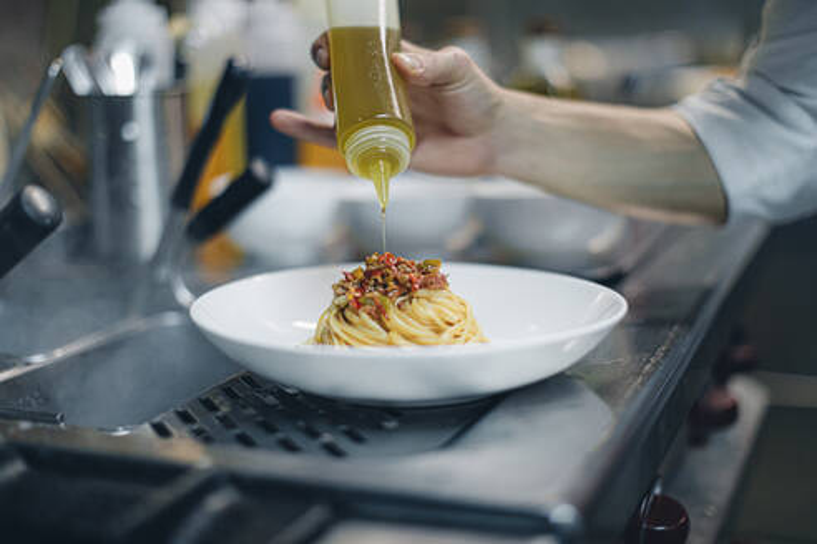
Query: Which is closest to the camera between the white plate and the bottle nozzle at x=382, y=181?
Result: The white plate
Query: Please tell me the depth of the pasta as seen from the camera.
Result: About 84.7 centimeters
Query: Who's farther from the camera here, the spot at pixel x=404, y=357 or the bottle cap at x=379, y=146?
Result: The bottle cap at x=379, y=146
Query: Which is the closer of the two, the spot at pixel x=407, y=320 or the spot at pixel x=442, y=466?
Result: The spot at pixel x=442, y=466
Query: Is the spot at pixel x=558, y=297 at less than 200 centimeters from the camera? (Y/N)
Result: Y
